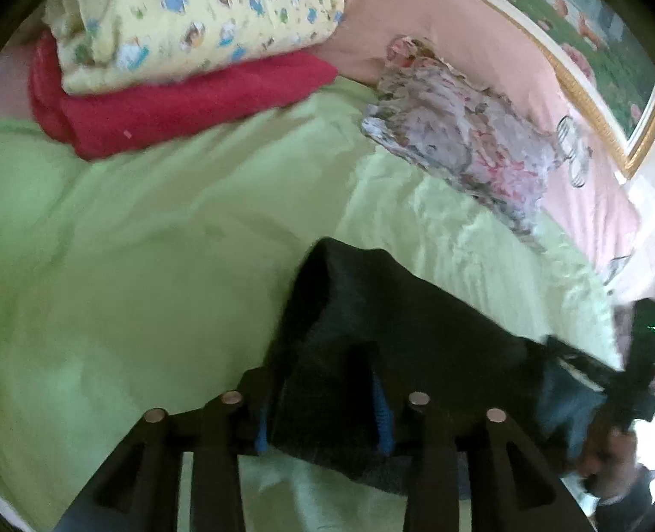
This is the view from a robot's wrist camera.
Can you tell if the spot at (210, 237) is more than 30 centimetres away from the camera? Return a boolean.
False
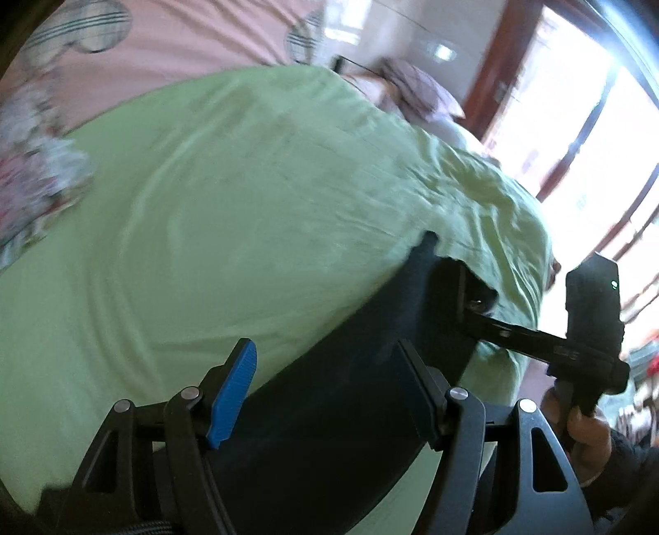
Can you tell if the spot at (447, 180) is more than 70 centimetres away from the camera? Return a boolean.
False
